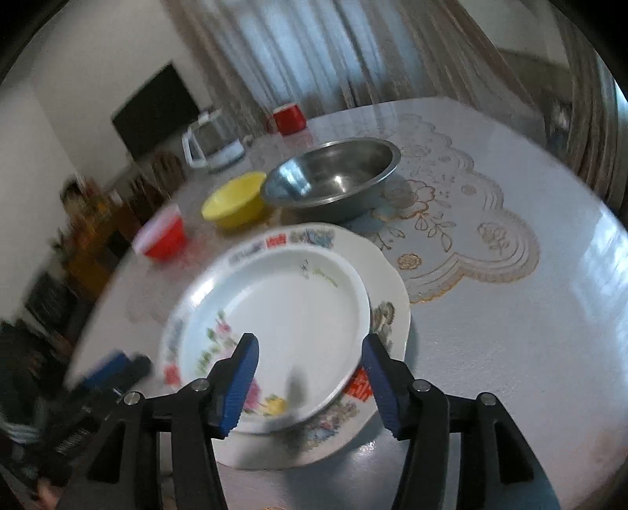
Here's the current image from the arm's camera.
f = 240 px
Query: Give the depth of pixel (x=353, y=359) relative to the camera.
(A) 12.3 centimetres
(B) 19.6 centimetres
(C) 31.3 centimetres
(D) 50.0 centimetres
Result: A
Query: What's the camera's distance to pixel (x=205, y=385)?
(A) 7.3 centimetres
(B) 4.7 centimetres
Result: A
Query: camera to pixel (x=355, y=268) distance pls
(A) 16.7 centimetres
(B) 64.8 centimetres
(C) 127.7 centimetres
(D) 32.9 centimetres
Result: A
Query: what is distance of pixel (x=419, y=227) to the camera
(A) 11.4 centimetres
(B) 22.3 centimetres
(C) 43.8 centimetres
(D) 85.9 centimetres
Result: B
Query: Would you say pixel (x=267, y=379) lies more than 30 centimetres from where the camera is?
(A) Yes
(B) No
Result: B
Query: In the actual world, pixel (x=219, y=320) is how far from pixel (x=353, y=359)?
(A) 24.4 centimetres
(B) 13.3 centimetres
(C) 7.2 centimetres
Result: B
